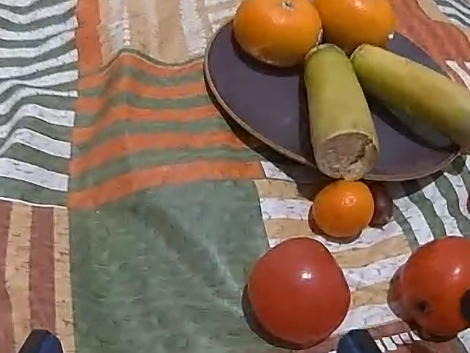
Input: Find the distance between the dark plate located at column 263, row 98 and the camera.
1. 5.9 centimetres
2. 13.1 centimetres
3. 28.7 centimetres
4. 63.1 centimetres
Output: 3.
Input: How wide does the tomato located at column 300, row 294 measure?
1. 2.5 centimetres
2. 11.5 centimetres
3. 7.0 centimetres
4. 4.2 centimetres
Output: 4.
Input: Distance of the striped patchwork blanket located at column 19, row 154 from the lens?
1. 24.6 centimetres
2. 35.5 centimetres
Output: 1.
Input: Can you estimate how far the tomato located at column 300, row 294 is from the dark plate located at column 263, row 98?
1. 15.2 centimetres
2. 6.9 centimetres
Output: 1.
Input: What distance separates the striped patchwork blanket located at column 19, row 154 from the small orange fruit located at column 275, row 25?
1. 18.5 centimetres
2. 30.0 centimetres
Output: 1.
